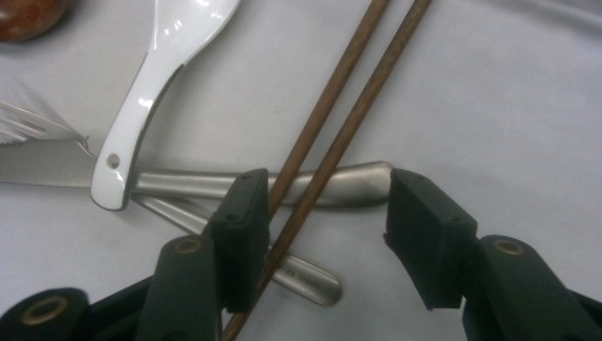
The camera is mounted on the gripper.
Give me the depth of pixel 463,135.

0.128 meters

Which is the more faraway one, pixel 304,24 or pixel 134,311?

pixel 304,24

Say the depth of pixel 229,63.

0.146 meters

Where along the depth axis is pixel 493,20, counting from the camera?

0.134 meters

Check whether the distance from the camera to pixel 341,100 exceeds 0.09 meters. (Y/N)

Y

